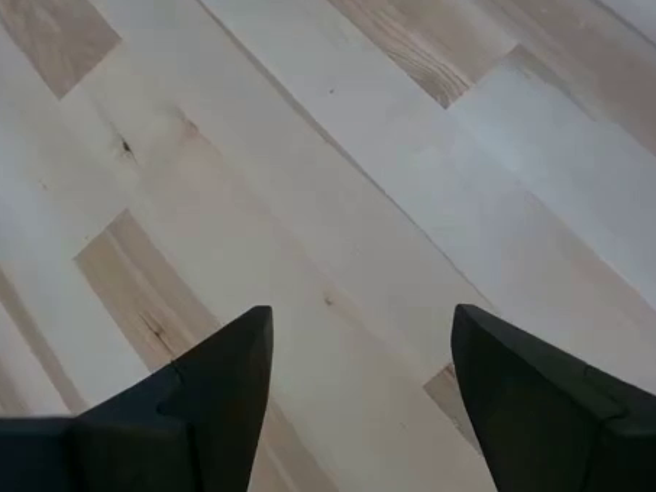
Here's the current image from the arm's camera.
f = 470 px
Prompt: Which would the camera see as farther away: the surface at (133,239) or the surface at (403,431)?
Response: the surface at (133,239)

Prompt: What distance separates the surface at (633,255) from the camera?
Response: 184 mm

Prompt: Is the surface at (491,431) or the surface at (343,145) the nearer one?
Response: the surface at (491,431)

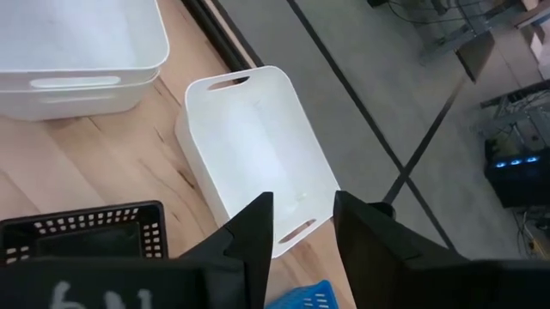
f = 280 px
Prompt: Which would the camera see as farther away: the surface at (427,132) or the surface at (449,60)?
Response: the surface at (449,60)

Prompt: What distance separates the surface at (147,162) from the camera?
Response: 313 mm

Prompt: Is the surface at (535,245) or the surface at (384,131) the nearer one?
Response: the surface at (384,131)

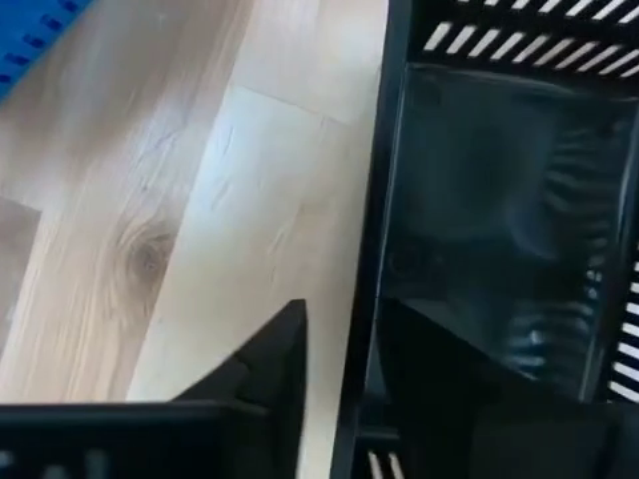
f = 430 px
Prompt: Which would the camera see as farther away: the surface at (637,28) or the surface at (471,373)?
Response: the surface at (637,28)

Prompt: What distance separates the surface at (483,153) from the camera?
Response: 141 mm

